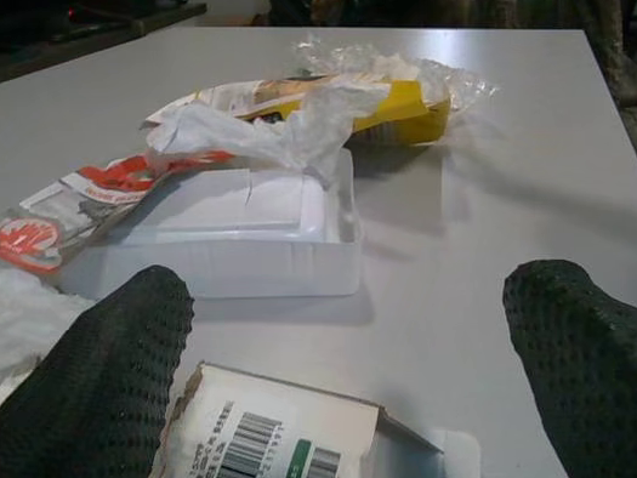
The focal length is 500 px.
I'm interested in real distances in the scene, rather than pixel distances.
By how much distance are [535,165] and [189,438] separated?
278 mm

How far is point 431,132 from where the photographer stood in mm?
350

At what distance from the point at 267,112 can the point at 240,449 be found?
0.227 metres

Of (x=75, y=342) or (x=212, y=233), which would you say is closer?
(x=75, y=342)

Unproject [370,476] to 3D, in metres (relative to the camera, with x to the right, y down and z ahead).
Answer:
(0.015, 0.066, 0.136)

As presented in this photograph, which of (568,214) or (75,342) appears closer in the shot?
(75,342)

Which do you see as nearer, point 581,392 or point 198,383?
point 581,392

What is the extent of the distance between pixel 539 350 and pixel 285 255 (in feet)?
0.463

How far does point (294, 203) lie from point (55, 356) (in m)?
0.173

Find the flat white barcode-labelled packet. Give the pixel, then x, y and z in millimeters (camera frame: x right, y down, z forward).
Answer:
[279,476], at (-10, 63, 128)

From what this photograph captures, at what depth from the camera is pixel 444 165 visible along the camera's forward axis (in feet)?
1.071

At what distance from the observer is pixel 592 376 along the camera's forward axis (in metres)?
0.072

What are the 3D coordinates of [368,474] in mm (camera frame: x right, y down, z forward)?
(14, 66, 135)

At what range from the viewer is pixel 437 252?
0.791ft

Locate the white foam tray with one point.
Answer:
(235, 235)

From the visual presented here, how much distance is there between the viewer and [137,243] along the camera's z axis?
0.217 metres

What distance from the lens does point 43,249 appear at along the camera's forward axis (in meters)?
0.206

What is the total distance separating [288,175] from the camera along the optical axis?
254mm

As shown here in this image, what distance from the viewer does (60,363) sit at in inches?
2.58
